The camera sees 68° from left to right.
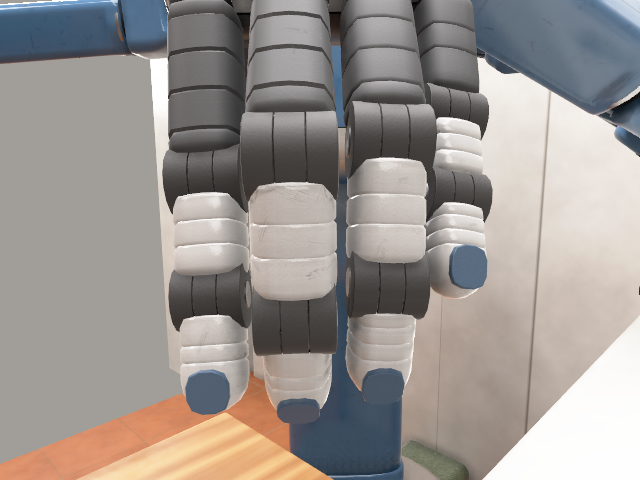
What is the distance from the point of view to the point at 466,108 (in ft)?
0.482

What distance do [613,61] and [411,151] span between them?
1.052 feet

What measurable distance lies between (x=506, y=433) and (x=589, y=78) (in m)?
1.392

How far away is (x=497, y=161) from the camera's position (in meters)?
1.404

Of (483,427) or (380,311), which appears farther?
(483,427)

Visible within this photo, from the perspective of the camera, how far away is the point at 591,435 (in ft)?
1.032

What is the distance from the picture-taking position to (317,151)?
11.0 cm

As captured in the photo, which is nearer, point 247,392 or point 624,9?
point 624,9

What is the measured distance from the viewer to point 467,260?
0.128 meters

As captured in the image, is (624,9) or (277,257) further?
(624,9)

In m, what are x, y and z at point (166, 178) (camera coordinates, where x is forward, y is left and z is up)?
(0.139, 0.045, 0.018)

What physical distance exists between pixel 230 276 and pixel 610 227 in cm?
133.1

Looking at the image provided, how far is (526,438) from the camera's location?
12.41 inches

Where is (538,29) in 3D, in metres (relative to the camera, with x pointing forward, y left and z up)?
(0.340, -0.156, 0.151)

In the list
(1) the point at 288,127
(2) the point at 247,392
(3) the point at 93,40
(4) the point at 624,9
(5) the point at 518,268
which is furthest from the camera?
(2) the point at 247,392

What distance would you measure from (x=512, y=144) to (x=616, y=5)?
3.575 feet

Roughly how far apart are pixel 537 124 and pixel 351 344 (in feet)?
4.482

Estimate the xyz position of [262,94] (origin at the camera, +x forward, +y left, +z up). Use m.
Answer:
(0.117, 0.014, 0.036)

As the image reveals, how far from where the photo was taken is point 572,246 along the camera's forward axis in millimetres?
1288

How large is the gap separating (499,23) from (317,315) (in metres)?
0.312

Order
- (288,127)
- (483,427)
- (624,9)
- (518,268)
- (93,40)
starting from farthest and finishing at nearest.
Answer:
(483,427) → (518,268) → (93,40) → (624,9) → (288,127)

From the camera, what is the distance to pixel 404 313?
12.5cm

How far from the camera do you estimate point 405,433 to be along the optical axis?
1773mm
